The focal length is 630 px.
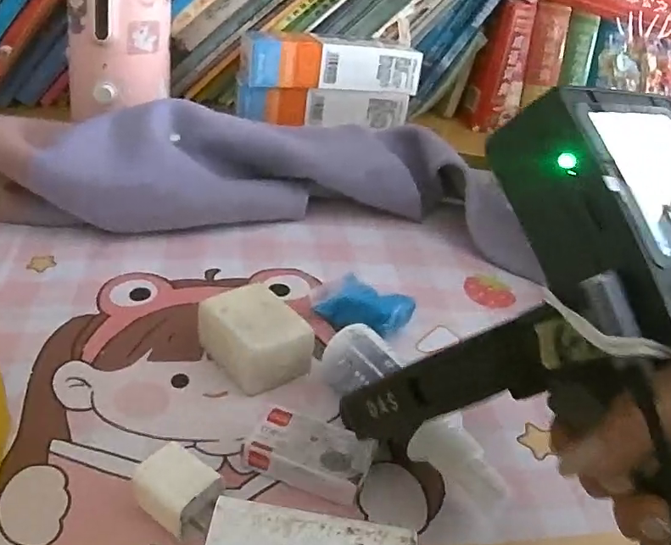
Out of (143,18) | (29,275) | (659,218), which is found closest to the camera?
(659,218)

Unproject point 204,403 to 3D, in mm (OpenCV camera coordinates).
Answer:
(-65, 64, 304)

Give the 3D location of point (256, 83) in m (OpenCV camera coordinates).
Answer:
(-0.060, -0.156, 0.498)

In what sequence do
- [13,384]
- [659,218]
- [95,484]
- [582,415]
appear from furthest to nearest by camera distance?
[13,384] > [95,484] > [582,415] > [659,218]

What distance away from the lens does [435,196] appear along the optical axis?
0.496 meters

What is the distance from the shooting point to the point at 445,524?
0.262 m

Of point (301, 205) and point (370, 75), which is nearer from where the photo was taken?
point (301, 205)

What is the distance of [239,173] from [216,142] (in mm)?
28

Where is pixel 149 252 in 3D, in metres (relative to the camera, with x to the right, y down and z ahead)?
(-0.124, -0.016, 0.416)

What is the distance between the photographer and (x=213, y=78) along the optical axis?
0.547m

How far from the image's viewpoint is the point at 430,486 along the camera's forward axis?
0.279 metres

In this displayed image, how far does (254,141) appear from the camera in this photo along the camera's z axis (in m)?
0.454

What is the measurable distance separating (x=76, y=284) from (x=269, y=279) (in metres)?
0.123

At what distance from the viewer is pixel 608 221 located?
0.150 m

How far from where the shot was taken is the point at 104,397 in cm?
29.8

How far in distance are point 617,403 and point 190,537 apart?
0.565ft

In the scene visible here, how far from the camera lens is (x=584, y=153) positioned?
0.151 meters

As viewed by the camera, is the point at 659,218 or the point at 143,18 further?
the point at 143,18

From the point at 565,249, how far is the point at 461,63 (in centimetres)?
46.7

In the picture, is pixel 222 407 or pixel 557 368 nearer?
pixel 557 368

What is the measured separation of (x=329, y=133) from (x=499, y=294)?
175 mm

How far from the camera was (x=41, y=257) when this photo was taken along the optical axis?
39.7cm

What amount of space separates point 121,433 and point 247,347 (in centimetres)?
7.4
